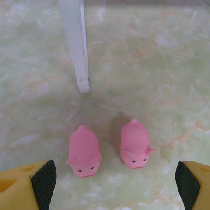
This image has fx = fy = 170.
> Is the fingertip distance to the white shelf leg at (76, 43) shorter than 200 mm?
yes
